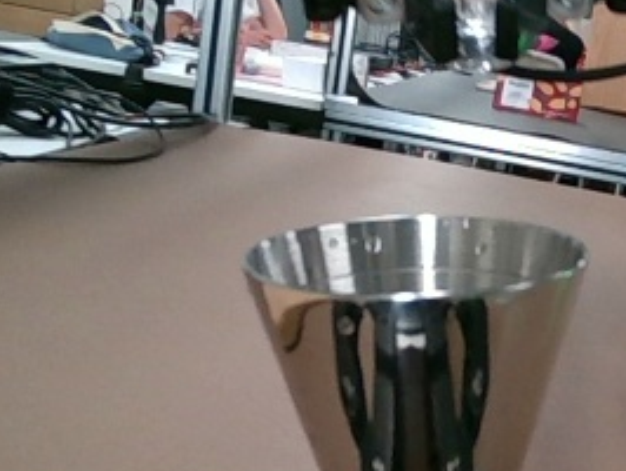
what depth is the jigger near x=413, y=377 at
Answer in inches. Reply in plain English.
Along the camera's viewing axis, the jigger near x=413, y=377 is 3.9 inches out.
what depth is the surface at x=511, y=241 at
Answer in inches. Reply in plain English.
Along the camera's viewing axis, the surface at x=511, y=241 is 5.5 inches out.
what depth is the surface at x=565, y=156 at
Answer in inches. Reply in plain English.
Along the camera's viewing axis, the surface at x=565, y=156 is 69.1 inches out.
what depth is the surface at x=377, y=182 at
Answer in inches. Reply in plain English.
Along the camera's viewing axis, the surface at x=377, y=182 is 40.6 inches out.
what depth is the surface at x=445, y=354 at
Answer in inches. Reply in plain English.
Along the camera's viewing axis, the surface at x=445, y=354 is 3.9 inches out.
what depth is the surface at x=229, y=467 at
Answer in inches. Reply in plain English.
Along the camera's viewing axis, the surface at x=229, y=467 is 14.7 inches out.
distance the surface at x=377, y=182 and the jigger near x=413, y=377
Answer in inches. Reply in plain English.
The estimated distance from the jigger near x=413, y=377 to the surface at x=377, y=182 is 36.9 inches.
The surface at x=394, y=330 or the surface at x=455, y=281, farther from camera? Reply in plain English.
Of the surface at x=394, y=330 and the surface at x=455, y=281, the one farther from the camera is the surface at x=455, y=281.
